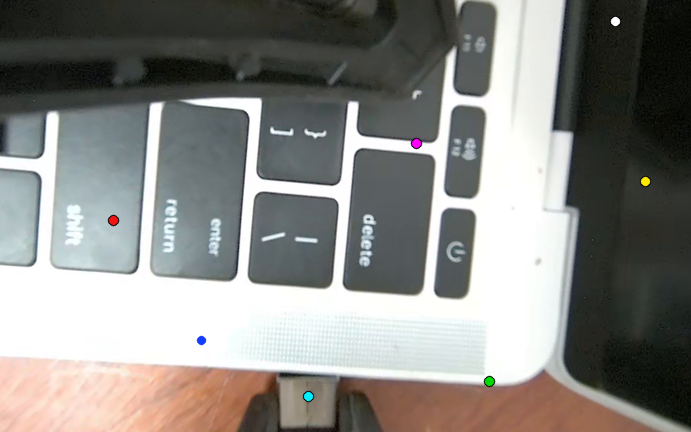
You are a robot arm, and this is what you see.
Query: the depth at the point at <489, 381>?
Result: Roughly 4.1 inches.
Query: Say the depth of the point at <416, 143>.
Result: Roughly 3.6 inches.
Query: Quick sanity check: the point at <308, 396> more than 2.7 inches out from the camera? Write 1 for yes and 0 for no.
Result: 1
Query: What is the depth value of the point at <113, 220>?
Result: Roughly 3.4 inches.
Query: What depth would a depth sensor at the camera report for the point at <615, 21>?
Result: Roughly 3.4 inches.
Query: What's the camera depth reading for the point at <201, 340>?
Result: Roughly 3.6 inches.
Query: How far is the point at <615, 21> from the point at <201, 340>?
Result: Roughly 4.0 inches.
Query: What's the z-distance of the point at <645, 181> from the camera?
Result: Roughly 3.4 inches.
